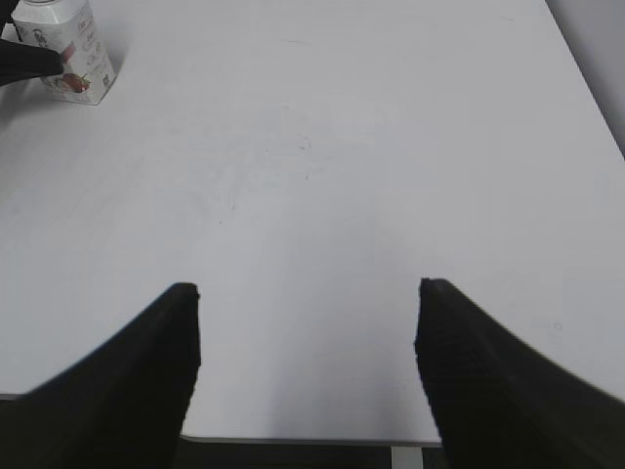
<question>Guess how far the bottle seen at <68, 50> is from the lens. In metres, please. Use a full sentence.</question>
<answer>From the viewpoint of this photo, the bottle seen at <68, 50> is 0.437 m away.</answer>
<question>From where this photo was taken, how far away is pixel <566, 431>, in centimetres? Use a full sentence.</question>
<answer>The camera is separated from pixel <566, 431> by 6.2 cm.</answer>
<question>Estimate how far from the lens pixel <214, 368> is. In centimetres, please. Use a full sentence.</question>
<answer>The distance between the lens and pixel <214, 368> is 34.3 cm.</answer>
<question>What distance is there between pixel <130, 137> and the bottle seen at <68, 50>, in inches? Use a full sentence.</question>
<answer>Going straight from pixel <130, 137> to the bottle seen at <68, 50> covers 3.6 in.</answer>
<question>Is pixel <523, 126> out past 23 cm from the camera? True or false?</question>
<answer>true</answer>
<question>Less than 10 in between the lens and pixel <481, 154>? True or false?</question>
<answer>false</answer>
